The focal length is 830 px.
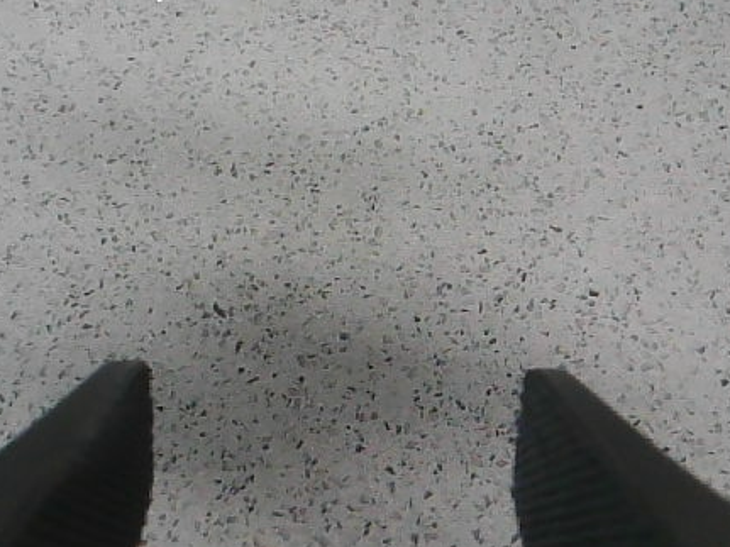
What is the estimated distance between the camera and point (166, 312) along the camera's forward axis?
260 millimetres

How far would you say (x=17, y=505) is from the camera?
7.8cm

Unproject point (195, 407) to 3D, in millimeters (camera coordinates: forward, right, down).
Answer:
(250, -50, 40)

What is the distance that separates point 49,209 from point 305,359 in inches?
3.91

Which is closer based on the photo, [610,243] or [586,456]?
[586,456]

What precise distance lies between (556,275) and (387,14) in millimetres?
117

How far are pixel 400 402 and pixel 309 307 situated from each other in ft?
0.134

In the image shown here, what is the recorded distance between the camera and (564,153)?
0.289 m

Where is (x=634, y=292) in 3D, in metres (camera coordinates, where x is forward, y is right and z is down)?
(0.270, 0.086, 0.006)

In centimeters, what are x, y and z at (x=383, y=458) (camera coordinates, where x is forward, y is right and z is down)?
(24.7, 0.5, 5.4)

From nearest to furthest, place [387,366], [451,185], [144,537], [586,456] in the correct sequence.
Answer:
[586,456], [144,537], [387,366], [451,185]

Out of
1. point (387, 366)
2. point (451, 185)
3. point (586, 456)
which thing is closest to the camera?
point (586, 456)

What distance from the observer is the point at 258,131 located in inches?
11.30

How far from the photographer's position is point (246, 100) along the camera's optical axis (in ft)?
0.956

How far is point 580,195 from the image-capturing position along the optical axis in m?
0.283

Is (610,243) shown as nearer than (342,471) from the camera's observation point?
No

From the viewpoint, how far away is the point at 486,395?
0.837ft

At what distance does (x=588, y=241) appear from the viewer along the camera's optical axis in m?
0.277

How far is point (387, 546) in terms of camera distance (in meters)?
0.239

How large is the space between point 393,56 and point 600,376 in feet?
0.436

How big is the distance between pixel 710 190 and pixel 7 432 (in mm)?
237

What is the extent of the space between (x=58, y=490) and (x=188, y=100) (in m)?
0.224
